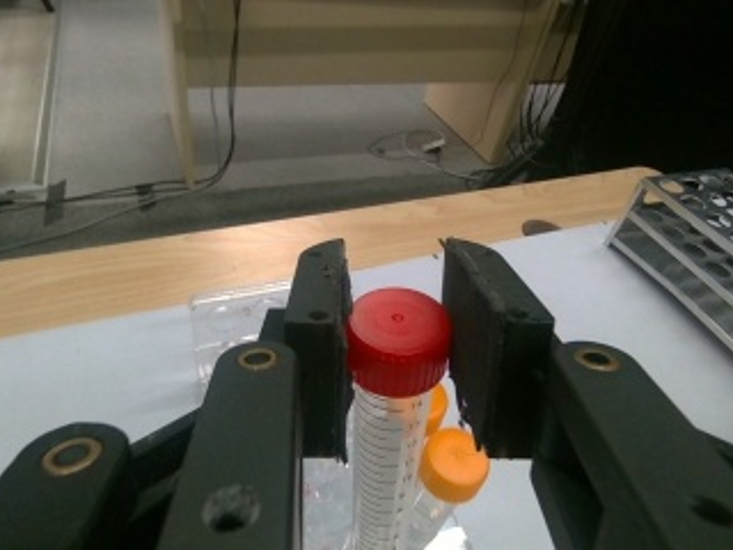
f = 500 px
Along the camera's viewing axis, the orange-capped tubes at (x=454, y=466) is 15.5 centimeters out.
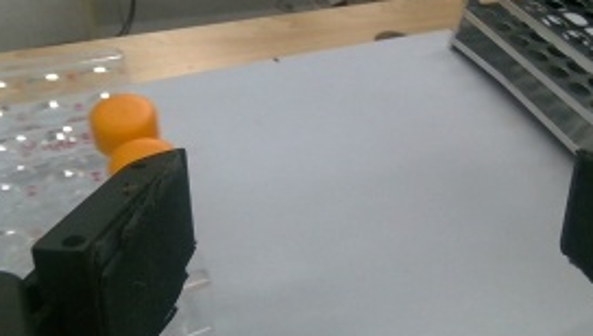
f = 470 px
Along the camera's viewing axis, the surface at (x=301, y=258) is 26.7 centimeters out.
